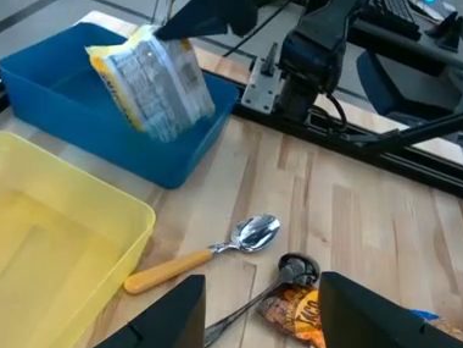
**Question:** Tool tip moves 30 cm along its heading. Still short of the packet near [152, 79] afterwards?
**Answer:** Yes.

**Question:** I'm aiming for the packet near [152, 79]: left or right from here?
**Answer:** Confirmed: left.

